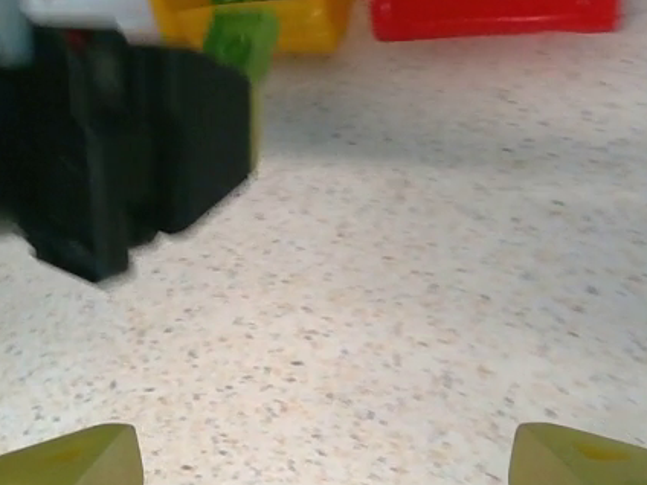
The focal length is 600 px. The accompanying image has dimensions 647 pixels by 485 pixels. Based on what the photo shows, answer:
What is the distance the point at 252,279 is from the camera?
0.343m

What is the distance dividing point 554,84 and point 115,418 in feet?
1.012

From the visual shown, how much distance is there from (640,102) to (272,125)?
7.89 inches

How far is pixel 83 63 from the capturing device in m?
0.142

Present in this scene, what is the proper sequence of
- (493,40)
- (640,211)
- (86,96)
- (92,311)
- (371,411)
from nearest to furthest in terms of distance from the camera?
(86,96), (640,211), (371,411), (493,40), (92,311)

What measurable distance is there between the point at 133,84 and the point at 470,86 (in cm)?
20.9

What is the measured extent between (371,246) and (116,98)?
0.187m

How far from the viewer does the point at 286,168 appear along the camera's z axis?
1.160 ft

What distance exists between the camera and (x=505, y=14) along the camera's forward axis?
28.5 cm

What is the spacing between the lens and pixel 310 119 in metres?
0.356

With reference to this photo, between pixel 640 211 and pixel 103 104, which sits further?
pixel 640 211

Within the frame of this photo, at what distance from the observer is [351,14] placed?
0.361 metres

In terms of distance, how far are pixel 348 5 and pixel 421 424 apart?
238mm

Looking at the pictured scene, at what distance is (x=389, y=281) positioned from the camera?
0.309 meters

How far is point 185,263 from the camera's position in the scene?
0.365 metres

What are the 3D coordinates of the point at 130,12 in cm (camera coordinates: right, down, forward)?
(-12.7, -15.2, 38.7)

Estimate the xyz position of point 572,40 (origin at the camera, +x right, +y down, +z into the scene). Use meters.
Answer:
(0.128, -0.103, 0.303)

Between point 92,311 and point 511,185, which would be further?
point 92,311

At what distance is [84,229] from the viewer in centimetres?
15.4

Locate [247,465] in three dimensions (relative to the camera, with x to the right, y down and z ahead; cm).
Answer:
(-4.0, 11.7, 31.3)

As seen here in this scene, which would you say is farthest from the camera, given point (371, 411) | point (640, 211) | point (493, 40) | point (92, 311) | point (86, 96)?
point (92, 311)

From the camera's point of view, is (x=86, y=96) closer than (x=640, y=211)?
Yes

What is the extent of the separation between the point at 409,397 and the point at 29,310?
0.273 metres
